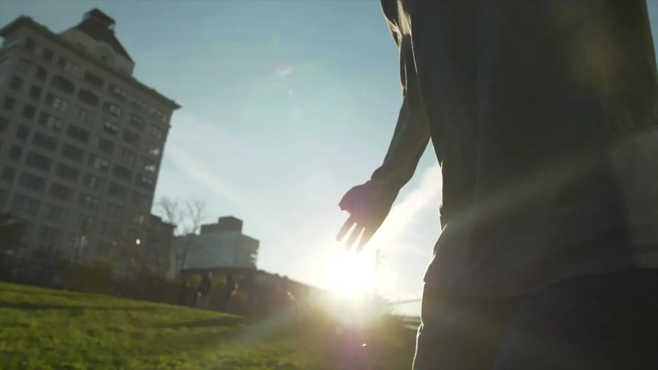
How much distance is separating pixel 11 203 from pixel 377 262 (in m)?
55.1

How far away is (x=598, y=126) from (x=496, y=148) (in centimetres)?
24

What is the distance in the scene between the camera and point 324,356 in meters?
8.48

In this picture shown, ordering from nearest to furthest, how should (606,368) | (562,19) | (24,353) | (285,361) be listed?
1. (606,368)
2. (562,19)
3. (24,353)
4. (285,361)

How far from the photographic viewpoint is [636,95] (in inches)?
44.9

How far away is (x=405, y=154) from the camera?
2029 millimetres

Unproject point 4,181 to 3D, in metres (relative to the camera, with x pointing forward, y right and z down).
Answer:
(67.81, -46.35, -0.48)

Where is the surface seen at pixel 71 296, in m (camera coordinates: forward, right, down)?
(14.79, -8.02, 3.49)

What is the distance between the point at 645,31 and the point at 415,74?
0.83 meters

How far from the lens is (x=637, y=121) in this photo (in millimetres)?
1099

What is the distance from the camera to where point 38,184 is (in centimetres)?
7225

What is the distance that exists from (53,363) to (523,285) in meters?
5.44

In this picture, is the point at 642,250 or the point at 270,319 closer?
the point at 642,250

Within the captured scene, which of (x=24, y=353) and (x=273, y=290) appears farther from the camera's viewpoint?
(x=273, y=290)

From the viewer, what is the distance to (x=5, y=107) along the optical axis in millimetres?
69188

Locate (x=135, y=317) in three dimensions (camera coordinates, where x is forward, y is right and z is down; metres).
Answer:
(10.63, -4.33, 2.97)

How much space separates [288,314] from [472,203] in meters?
18.8

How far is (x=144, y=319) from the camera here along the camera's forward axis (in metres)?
10.6

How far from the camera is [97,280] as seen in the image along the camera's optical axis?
31.6m

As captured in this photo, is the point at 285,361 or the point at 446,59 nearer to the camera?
the point at 446,59

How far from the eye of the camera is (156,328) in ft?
30.5

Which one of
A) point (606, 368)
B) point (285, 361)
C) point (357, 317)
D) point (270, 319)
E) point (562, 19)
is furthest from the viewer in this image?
point (270, 319)

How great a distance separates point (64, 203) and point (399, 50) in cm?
8446
